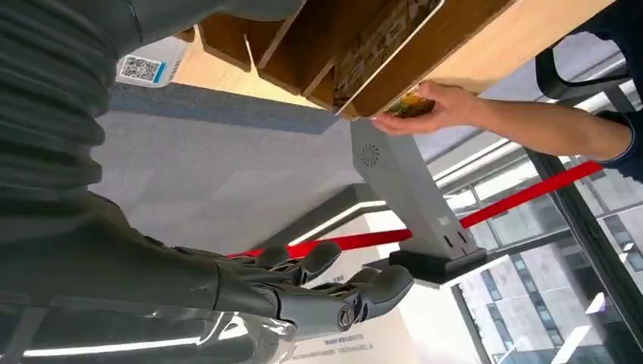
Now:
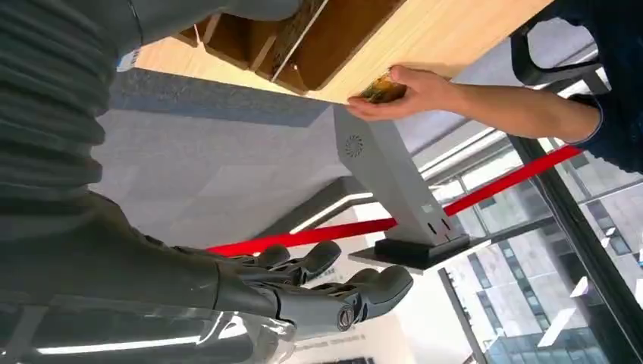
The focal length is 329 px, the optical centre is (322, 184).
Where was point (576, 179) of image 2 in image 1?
[593, 192]
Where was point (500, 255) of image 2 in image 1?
[512, 267]
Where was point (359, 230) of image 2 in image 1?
[372, 240]
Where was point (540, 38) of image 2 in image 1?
[564, 50]
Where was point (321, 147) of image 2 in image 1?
[334, 154]
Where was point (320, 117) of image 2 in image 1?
[335, 124]
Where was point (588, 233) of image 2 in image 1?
[607, 248]
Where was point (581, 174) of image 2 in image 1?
[598, 187]
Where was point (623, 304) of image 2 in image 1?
[641, 322]
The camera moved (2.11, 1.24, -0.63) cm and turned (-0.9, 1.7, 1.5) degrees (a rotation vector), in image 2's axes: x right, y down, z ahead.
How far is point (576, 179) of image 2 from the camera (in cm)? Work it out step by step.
In image 1: (593, 192)
Lens distortion: small
Without the rotation = (593, 192) rotated by (0.9, -1.7, -1.5) degrees = (577, 180)
Parallax in x = 577 - 576 = 1 px, too small to triangulate
Estimated depth: about 367.3 cm
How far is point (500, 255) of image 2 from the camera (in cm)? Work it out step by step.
In image 1: (512, 267)
Lens distortion: small
Without the rotation = (512, 267) rotated by (0.9, -1.7, -1.5) degrees = (501, 255)
Parallax in x = 501 - 500 = 1 px, too small to triangulate
Estimated depth: about 379.0 cm
